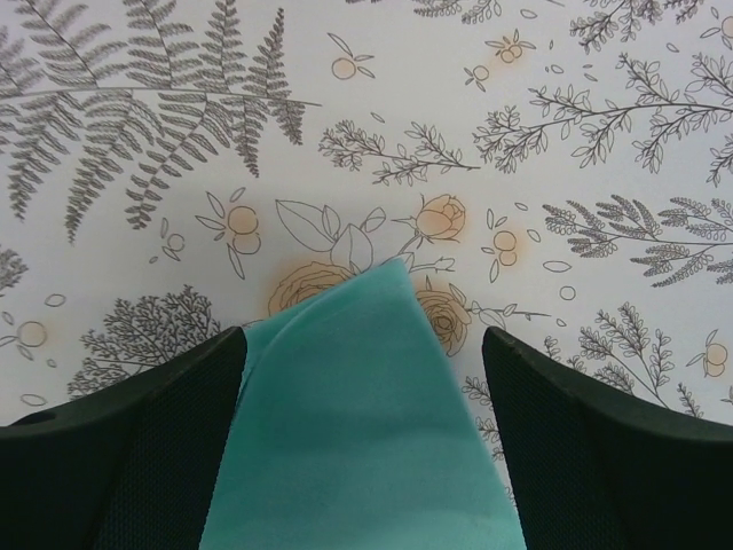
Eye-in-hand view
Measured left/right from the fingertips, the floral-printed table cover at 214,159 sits 5.3 cm left.
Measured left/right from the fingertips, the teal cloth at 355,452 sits 0.3 cm left.
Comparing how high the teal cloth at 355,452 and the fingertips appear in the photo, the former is lower.
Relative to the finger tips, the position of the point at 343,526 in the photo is lower.
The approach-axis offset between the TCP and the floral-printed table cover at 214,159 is 5.3 cm.
